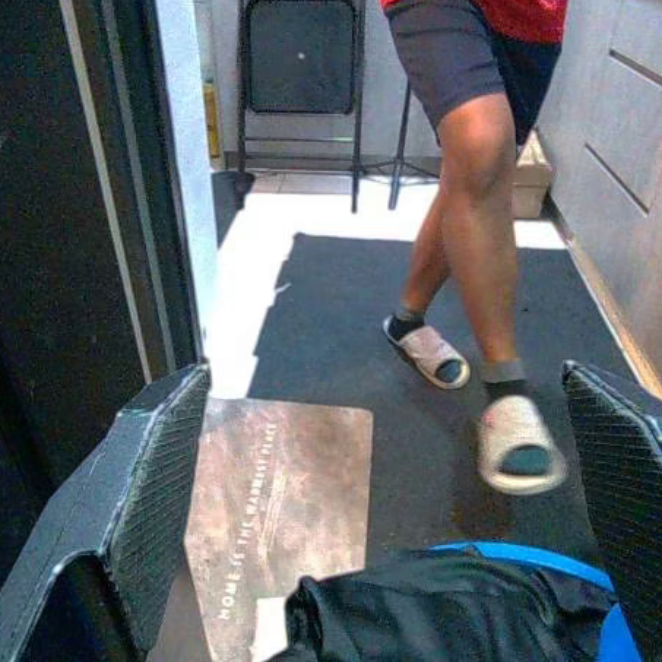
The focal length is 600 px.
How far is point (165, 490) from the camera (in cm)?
8.8
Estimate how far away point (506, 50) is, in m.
0.933
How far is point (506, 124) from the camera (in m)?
0.824
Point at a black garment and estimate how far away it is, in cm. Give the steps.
Position in the image: (456, 62)
Endpoints: (430, 121), (485, 20)
Size in the image = √((485 − 430)² + (121 − 20)²) = 115 px
Real size ≈ 17.4 cm
Distance = focal length × real size ÷ size in the image = 600 × 17.4 ÷ 115 = 90.8 cm
